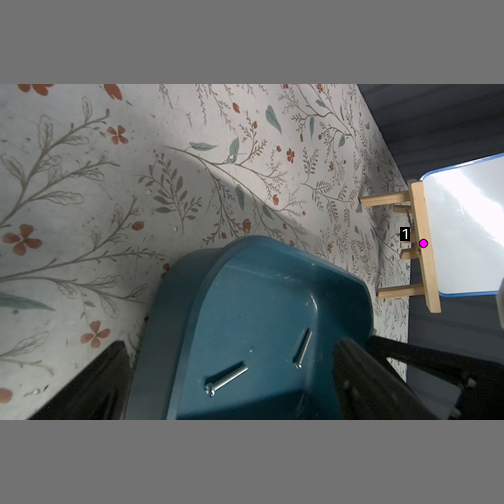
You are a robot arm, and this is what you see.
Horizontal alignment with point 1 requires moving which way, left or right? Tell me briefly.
Relative to the gripper, point 1 is on the right.
